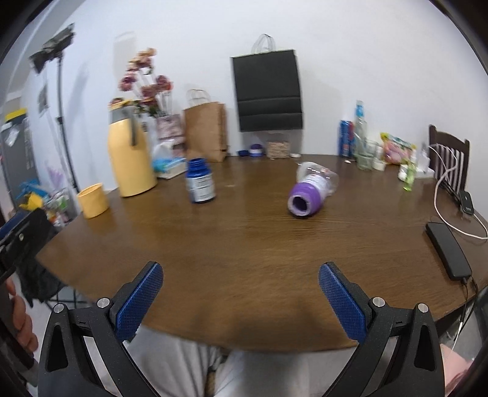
[request] Which way should the camera pan to push the yellow cup further from the centre of the view, right or left?
A) left
B) right
[reply] B
[request] If a pointer landed on the blue bottle at (x=200, y=188) when it was meant for the yellow cup, which direction would correct it, right or left?
A) right
B) left
[reply] B
